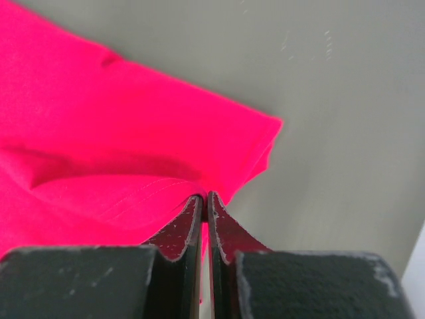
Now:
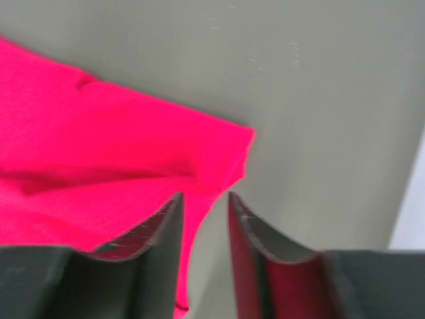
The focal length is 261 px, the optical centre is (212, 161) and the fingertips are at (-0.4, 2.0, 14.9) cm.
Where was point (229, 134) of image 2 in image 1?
[255, 124]
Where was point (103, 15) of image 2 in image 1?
out of view
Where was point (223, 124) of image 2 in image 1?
[249, 113]
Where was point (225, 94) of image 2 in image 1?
[252, 81]
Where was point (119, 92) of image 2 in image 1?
[143, 72]
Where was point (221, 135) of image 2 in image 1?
[246, 125]
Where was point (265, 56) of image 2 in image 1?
[297, 43]
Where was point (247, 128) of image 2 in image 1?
[274, 118]
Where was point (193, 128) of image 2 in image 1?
[217, 116]
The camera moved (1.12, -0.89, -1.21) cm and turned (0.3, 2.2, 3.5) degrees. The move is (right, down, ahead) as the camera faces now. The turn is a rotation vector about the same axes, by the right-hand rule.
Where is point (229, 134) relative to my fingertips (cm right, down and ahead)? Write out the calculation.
Same point in image 1: (255, 124)
Lens distortion: small
Corrected for the turn = (255, 124) rotated by (-0.3, -2.2, -3.5) degrees = (242, 123)
Disparity in x = 242 - 229 = 13 px
Pixels from centre = 242 - 212 = 30 px
Depth = (focal length * move right - pixels from centre * move ahead) / disparity = (261 * 1.12 - 30 * (-1.21)) / 13 = (292.32 - (-36.3)) / 13 = 328.62 / 13 = 25.3 cm
Right of the camera = (x - centre x) * depth / focal length = (229 - 212) * 25.3 / 261 = 1.6 cm
Down from the camera = (y - centre y) * depth / focal length = (134 - 161) * 25.3 / 261 = -2.6 cm
From the fingertips = (right, down, depth) - fingertips = (1.6, -2.6, 25.3) - (-0.4, 2.0, 14.9) = (2.0, -4.6, 10.4) cm
Would closing now pinch that exact spot? no
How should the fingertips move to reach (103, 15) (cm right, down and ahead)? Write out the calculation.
Same point in image 1: out of view, so can't triangulate
Depth by eye ≈ 23.1 cm
Right of the camera ≈ -9.8 cm
Down from the camera ≈ -13.1 cm
From the fingertips = (right, down, depth) - fingertips = (-9.8, -13.1, 23.1) - (-0.4, 2.0, 14.9) = (-9.4, -15.1, 8.2) cm
Would closing now pinch that exact spot? no
